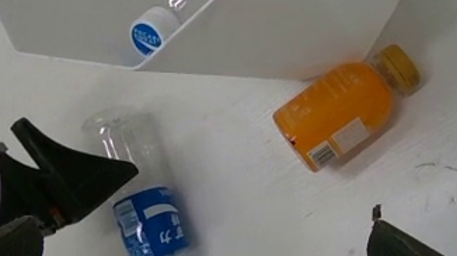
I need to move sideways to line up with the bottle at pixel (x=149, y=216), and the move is 7 cm to the left.
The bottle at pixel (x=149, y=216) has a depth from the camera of 55 cm.
